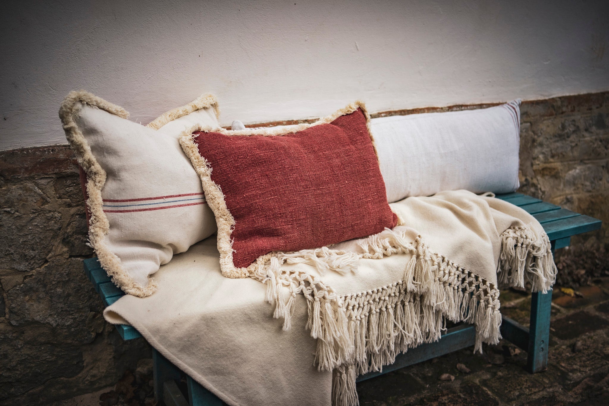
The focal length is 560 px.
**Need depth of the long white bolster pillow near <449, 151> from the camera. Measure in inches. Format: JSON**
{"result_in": 80.0}

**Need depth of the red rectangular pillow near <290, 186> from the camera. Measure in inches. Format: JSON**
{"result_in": 62.6}

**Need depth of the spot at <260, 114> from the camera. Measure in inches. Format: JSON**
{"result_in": 80.5}

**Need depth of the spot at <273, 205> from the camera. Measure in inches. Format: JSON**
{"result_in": 61.8}

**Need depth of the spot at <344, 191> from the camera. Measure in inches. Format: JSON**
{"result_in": 65.2}

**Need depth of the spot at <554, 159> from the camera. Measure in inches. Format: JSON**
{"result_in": 105.6}

